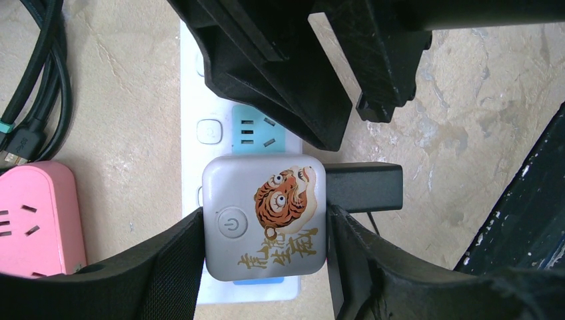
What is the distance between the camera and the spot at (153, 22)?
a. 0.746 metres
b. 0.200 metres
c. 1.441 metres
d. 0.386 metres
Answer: b. 0.200 metres
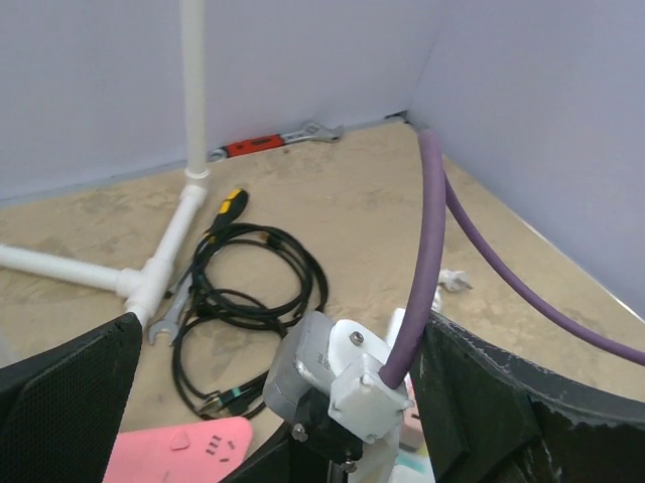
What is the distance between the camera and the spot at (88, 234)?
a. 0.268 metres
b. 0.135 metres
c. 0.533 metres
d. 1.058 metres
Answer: c. 0.533 metres
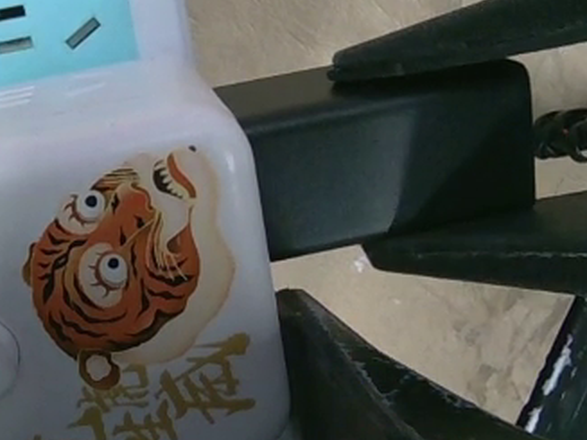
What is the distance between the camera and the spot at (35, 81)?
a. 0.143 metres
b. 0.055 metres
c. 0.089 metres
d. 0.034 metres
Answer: a. 0.143 metres
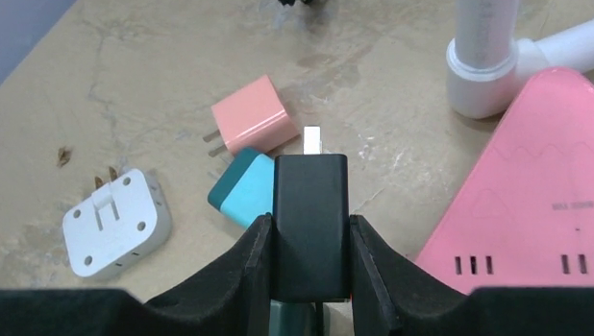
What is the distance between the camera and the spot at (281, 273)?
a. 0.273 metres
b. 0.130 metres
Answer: b. 0.130 metres
